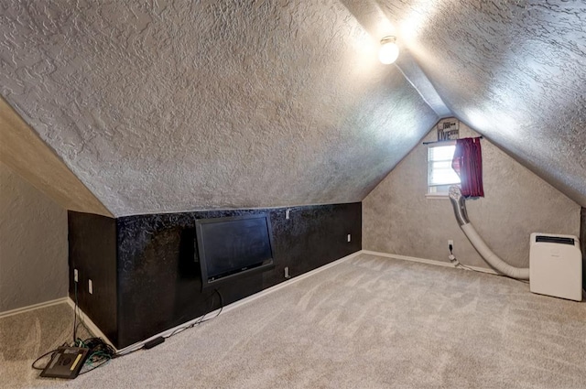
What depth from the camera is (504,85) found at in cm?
156

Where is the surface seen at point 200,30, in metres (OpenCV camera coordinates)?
(-0.42, -0.74, 1.25)

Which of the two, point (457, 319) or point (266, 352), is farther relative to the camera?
point (457, 319)

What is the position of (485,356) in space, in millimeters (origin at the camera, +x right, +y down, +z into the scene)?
(1371, 1152, 1968)

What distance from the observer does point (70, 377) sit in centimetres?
173

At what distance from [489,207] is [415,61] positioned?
2773mm

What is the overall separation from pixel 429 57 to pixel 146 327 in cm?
286

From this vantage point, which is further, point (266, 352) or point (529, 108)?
point (266, 352)

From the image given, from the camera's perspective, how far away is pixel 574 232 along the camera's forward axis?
3.37m

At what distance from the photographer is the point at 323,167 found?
3084 mm

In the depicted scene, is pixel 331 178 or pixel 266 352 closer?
pixel 266 352

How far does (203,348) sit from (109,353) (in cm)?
65

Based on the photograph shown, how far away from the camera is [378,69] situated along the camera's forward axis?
2199 mm

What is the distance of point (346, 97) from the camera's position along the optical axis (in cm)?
227

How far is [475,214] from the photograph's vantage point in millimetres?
3986

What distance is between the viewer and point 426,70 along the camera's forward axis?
227cm

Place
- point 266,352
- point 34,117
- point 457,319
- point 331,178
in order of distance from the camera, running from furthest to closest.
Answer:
point 331,178
point 457,319
point 266,352
point 34,117

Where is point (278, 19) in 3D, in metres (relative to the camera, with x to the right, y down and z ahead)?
(-0.07, -0.88, 1.39)

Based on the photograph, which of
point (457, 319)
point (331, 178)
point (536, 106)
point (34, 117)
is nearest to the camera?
point (34, 117)

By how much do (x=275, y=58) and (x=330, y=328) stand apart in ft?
6.92

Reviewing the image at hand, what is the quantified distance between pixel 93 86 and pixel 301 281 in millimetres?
2980

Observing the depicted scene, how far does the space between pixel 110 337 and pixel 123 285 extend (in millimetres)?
453

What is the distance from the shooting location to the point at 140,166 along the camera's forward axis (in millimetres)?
1761
